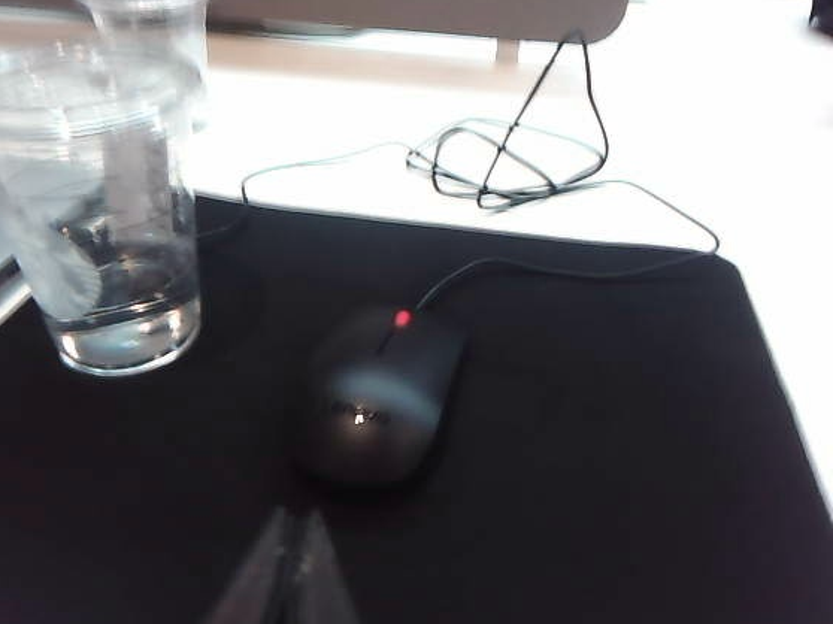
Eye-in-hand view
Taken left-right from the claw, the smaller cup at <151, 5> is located 13.9 cm left.
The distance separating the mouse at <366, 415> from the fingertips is 15.4 cm.
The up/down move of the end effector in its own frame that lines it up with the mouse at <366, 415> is 9.2 cm down.
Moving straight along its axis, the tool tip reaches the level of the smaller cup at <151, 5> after 41.1 cm.
